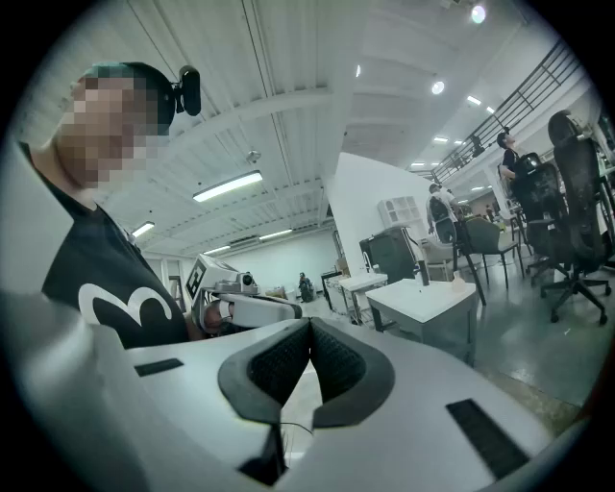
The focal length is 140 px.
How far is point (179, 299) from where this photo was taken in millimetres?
4396

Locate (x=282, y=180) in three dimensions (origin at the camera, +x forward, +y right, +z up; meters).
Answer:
(2.721, -0.562, 1.321)

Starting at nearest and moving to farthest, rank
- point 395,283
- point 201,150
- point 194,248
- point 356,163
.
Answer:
point 395,283
point 201,150
point 356,163
point 194,248

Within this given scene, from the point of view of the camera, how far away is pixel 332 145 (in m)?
1.830

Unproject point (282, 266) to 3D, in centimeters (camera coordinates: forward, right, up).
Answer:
(535.1, -105.7, -77.2)

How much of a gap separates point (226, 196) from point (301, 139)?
74.97 inches

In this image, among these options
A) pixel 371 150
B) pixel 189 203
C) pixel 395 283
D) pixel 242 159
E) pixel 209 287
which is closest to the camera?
pixel 209 287

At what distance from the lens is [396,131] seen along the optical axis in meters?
4.833

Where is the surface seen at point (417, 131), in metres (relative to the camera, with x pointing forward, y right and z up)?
(4.701, 4.958, 5.322)

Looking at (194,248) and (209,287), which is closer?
(209,287)

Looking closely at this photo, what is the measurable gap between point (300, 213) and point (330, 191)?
2229mm

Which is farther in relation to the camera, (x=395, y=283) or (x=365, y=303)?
(x=365, y=303)

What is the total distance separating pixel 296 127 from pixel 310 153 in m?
0.610

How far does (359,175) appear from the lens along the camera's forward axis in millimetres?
3467

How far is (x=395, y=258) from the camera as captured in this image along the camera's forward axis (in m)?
1.908

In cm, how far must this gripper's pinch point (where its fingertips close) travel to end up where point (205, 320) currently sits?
16.1

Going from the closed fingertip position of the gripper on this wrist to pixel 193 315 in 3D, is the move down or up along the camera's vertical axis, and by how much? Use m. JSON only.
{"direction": "down", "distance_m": 0.044}

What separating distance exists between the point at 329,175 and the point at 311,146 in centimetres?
68.4

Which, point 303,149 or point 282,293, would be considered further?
point 282,293

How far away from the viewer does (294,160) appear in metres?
2.281

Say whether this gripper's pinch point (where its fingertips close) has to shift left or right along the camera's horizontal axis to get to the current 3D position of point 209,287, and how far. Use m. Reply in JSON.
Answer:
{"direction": "left", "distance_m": 0.136}

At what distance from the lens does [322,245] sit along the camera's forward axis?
5.450m

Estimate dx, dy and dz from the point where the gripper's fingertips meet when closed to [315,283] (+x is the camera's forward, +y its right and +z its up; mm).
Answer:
(5166, 211, -1353)

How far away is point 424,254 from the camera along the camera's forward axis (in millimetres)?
1893

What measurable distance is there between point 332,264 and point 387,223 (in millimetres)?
2657

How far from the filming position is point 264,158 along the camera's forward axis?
2.012 m

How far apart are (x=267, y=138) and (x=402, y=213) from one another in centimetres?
327.6
